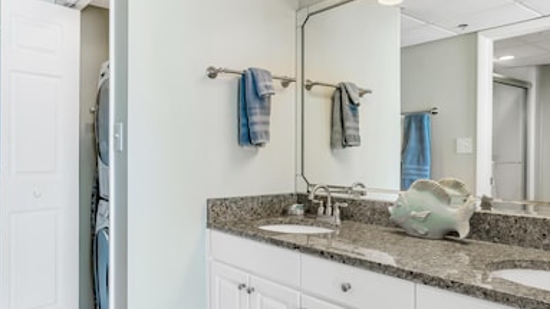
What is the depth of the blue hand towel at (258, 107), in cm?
222.7
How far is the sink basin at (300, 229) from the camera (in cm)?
218.4
